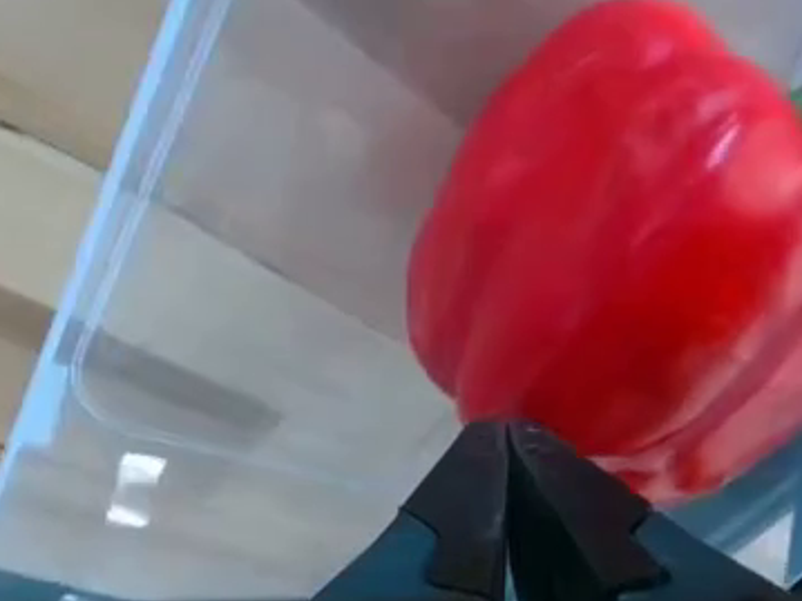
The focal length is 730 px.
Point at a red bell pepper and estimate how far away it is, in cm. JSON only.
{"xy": [657, 291], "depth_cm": 11.6}
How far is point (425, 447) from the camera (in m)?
0.215
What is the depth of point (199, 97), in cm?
14.0
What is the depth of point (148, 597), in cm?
22.6
